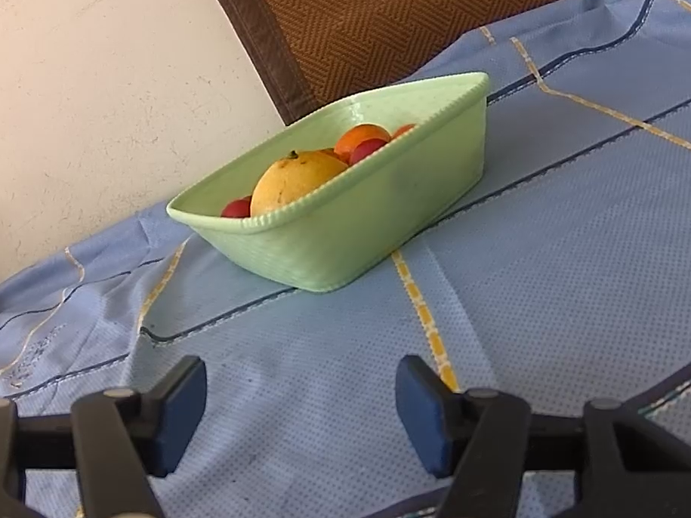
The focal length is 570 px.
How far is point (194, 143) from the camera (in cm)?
54.5
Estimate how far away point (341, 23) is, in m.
0.48
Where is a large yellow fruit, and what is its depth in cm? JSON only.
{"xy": [296, 174], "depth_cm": 28.1}
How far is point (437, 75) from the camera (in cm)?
46.7
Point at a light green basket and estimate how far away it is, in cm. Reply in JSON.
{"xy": [317, 242], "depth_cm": 25.8}
